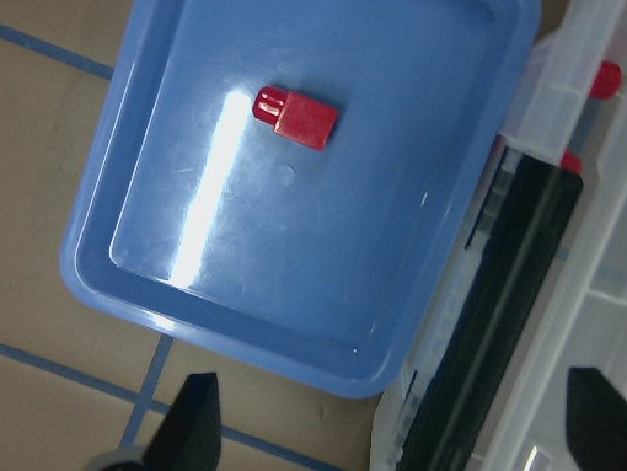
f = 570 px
Is the lid @ (375, 33) positioned less than 10 centimetres from the arm's fingertips? (Y/N)
N

